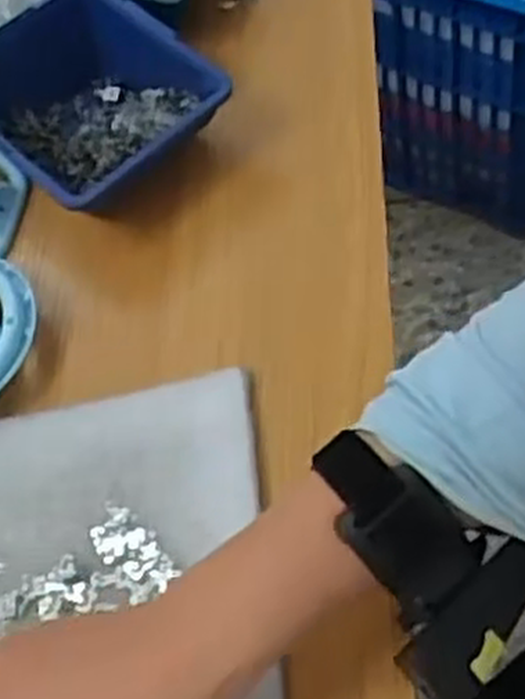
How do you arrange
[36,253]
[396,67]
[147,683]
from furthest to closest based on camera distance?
1. [396,67]
2. [36,253]
3. [147,683]

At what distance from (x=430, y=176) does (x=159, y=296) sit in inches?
35.31

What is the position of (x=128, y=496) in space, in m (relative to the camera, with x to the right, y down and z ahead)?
(-0.060, 0.064, 0.464)

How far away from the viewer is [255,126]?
23.62 inches

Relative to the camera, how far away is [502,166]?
48.51 inches

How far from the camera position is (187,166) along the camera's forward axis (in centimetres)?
58.5

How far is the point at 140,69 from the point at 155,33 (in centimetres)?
2.8

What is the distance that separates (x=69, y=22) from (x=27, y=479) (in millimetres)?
275

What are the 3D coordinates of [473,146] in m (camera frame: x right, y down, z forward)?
(0.280, -0.270, 1.271)

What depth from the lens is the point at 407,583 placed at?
37.1cm

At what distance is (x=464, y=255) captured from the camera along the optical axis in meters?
1.36

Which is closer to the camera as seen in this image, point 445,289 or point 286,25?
point 286,25

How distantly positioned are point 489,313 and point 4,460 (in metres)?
0.24

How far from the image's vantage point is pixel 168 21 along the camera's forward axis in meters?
0.58

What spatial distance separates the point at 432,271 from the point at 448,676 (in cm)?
102.5

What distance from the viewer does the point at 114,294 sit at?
21.79 inches

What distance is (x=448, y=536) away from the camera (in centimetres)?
37.0

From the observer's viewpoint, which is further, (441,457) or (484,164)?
(484,164)

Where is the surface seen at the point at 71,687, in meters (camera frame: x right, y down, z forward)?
(-0.063, 0.111, 0.355)

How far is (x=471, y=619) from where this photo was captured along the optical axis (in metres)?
0.38

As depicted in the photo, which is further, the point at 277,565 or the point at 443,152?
the point at 443,152

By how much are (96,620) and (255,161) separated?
300 mm

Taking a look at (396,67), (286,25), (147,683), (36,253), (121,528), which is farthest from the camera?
(396,67)
